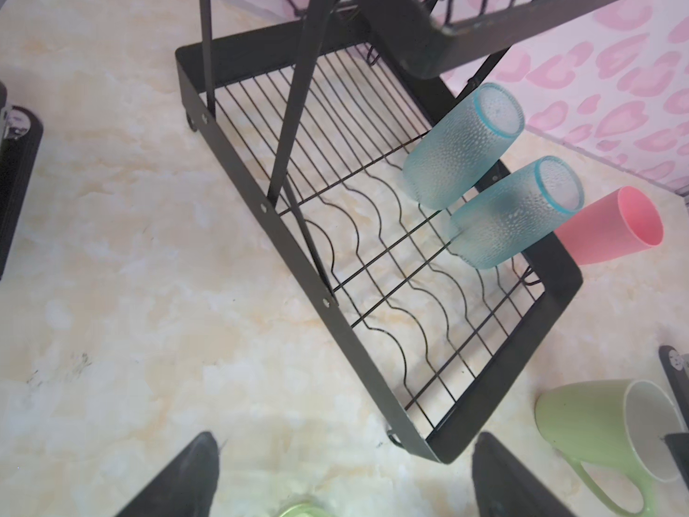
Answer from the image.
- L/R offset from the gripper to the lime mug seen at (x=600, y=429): 9.9 in right
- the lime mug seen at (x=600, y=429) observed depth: 11.8 in
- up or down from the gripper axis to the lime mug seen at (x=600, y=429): down
